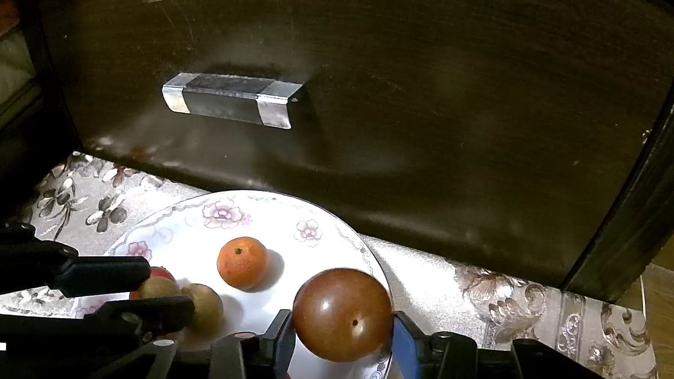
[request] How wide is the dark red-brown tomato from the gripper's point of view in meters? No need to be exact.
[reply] 0.04 metres.
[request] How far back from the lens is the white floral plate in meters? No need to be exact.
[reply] 0.22 metres.
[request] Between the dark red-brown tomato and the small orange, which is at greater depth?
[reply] The small orange.
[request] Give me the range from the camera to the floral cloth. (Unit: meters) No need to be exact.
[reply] 0.20 metres.
